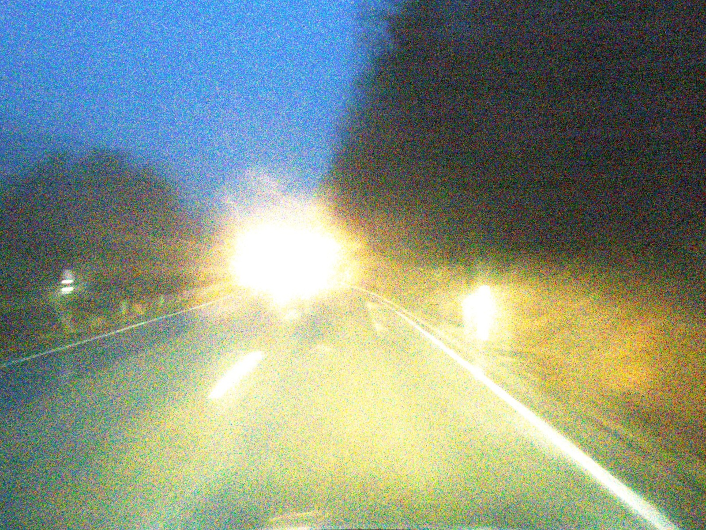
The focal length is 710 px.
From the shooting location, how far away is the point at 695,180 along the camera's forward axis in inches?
468

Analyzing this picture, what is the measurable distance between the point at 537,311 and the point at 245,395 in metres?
10.1

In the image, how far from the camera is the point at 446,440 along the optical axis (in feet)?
20.6

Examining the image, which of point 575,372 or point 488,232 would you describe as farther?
point 488,232

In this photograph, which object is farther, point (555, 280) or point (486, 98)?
point (486, 98)

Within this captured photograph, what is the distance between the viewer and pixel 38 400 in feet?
25.5

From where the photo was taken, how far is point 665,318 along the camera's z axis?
10481 millimetres

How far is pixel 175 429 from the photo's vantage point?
6654mm

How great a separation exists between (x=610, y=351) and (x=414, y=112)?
970 inches

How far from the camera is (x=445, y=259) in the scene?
1434 inches

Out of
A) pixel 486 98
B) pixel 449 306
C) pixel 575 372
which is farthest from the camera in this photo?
pixel 486 98

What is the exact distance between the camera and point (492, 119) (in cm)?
2434

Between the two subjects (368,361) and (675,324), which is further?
(368,361)

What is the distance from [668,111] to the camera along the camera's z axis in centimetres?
1248

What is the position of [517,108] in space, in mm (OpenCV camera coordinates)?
(5509, -4985, 23687)

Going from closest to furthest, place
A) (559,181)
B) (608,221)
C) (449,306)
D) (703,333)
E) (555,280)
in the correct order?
1. (703,333)
2. (608,221)
3. (555,280)
4. (559,181)
5. (449,306)

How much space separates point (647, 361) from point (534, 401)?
2.33m

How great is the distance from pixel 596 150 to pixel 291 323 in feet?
27.8

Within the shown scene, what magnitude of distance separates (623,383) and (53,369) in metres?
7.60

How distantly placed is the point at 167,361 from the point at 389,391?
160 inches

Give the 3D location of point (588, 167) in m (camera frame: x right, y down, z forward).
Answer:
(5.98, -2.36, 17.98)

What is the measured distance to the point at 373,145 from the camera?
47326mm

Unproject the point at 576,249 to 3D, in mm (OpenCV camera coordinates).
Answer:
(5919, -388, 18804)
